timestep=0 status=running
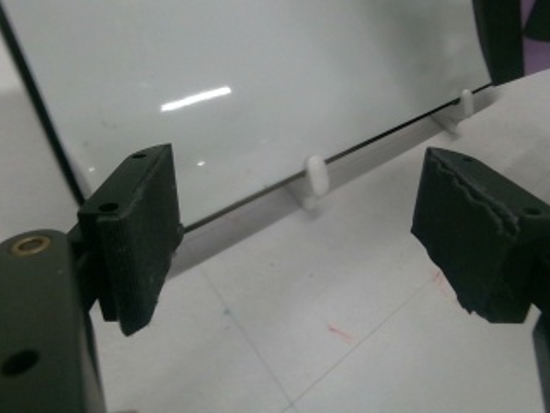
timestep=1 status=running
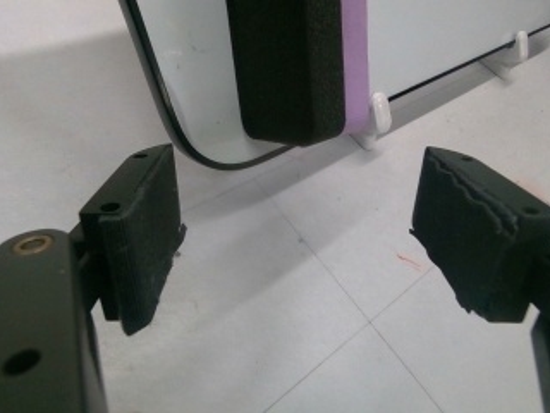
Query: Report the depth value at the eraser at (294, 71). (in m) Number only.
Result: 0.129
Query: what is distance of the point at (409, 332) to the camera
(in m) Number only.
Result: 0.169
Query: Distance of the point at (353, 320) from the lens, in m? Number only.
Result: 0.167
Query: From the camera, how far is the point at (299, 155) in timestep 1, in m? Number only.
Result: 0.214
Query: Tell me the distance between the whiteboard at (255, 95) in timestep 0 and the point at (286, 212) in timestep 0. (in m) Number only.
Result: 0.073
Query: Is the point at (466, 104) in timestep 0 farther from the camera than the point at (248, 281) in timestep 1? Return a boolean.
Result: True
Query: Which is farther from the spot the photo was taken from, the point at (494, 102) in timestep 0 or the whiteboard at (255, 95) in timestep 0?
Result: point at (494, 102) in timestep 0
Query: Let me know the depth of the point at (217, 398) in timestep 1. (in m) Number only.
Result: 0.139
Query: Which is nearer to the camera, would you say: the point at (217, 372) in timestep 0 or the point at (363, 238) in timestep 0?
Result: point at (217, 372) in timestep 0
